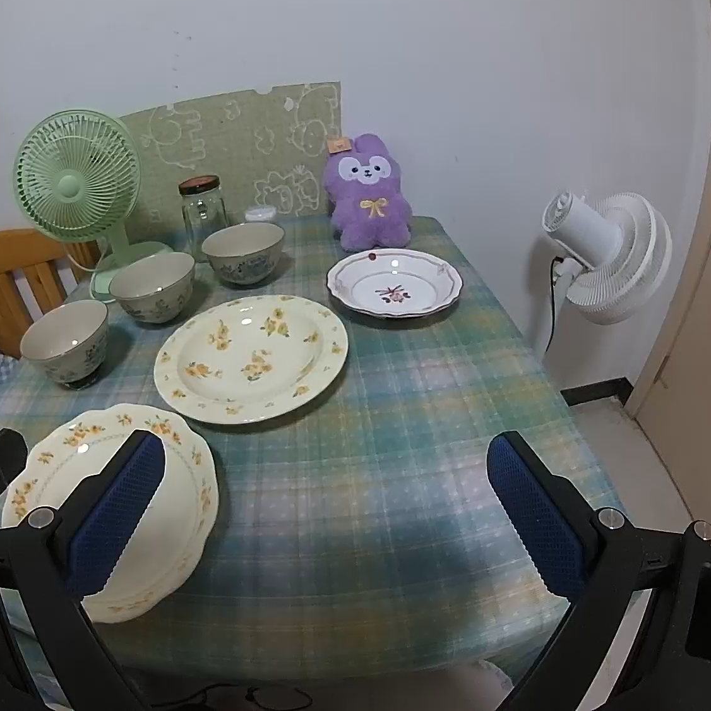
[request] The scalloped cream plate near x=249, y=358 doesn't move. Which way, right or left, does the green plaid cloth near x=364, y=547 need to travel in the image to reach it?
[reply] left
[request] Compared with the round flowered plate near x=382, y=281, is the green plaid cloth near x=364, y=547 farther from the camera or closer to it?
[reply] closer
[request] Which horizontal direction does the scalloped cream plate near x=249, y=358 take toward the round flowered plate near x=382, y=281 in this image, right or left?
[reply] right
